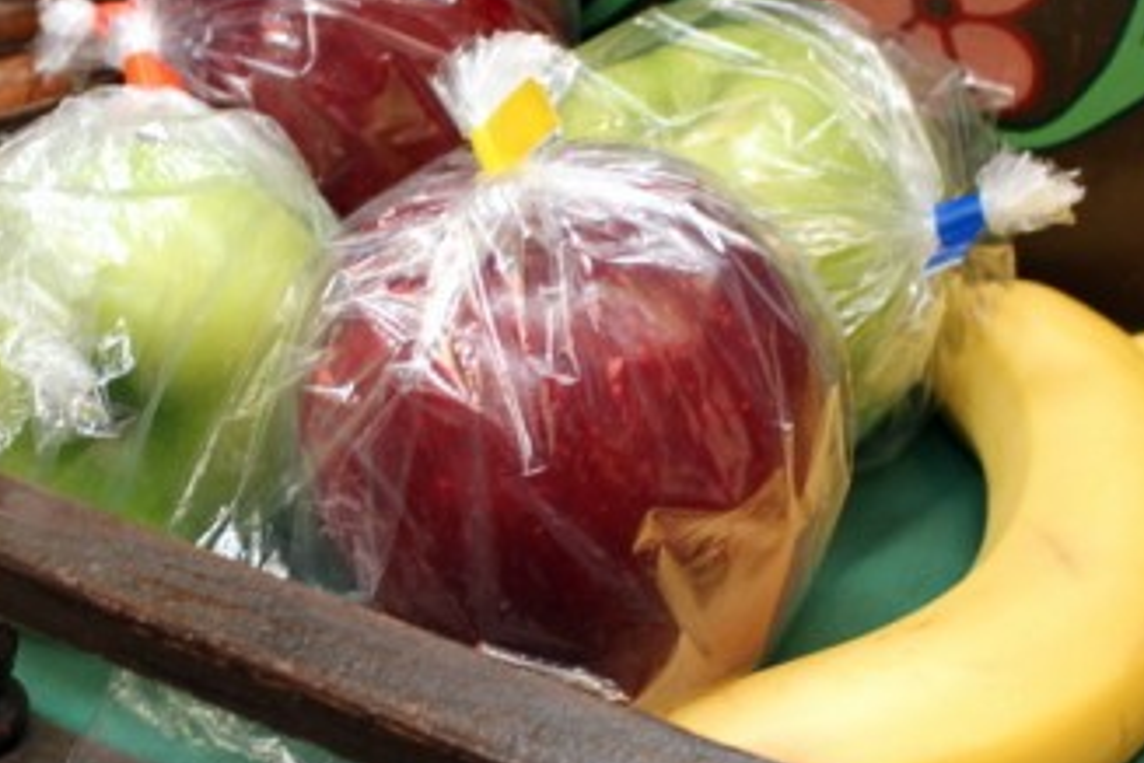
The scene depth at the clear plastic bag @ (537, 435) is 602 mm.
The depth of the green apple @ (120, 309) is 635 mm.
Seen from the camera, the banana @ (1012, 617) lies at a depth of 633 mm.
